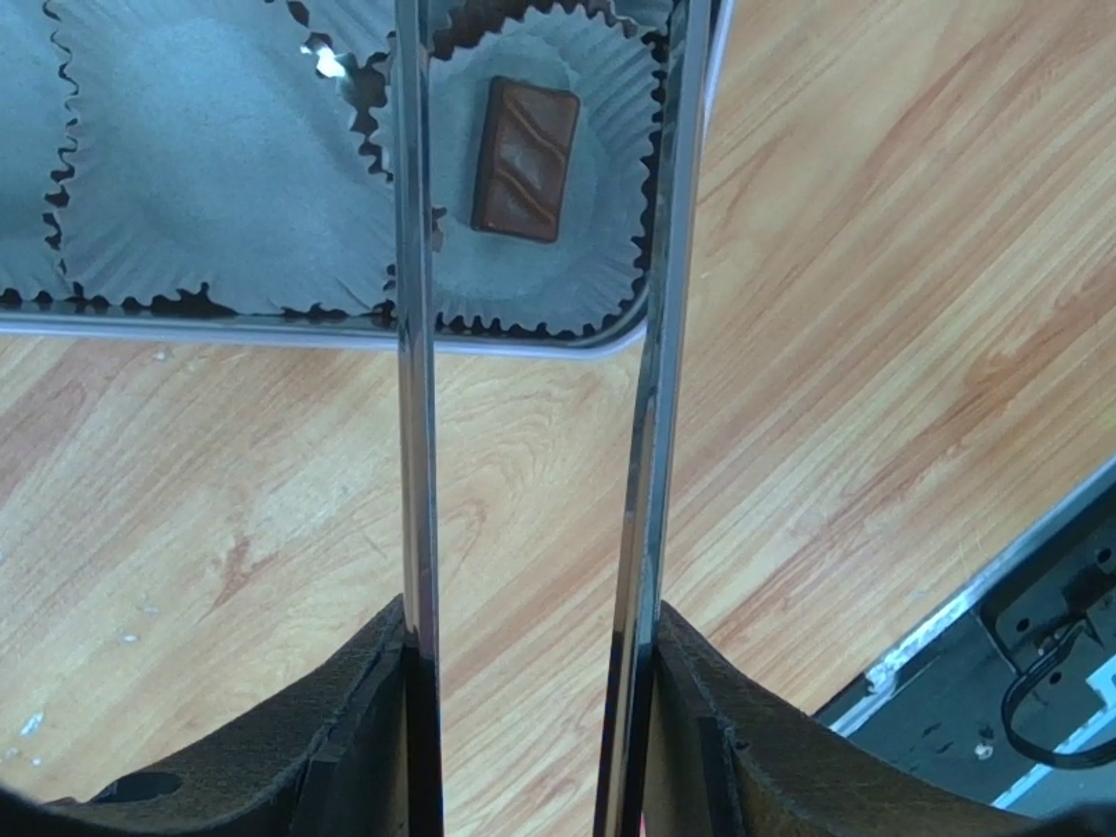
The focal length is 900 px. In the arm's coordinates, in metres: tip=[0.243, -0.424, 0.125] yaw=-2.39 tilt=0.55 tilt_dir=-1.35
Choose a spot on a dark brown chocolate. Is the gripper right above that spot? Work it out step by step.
Dark brown chocolate: at (528, 155)
Spot straight below the gripper: (413, 418)
Gap right in the image: about 0.025 m
Gap up in the image: about 0.069 m
Image right, in the arm's axes = (cos(yaw), sin(yaw)) = (cos(-2.39), sin(-2.39)) = (-0.731, -0.683)
Image up, in the arm's axes = (-sin(yaw), cos(yaw)) = (0.683, -0.731)
Move = gap right * image right + gap up * image up = 0.025 * (-0.731, -0.683) + 0.069 * (0.683, -0.731) = (0.029, -0.068) m
New position = tip + move = (0.243, -0.424) + (0.029, -0.068) = (0.272, -0.492) m
Length of the move = sqrt(0.029^2 + (-0.068)^2) = 0.074 m
Lined up (within 0.02 m)? 0.074 >= 0.02, so no
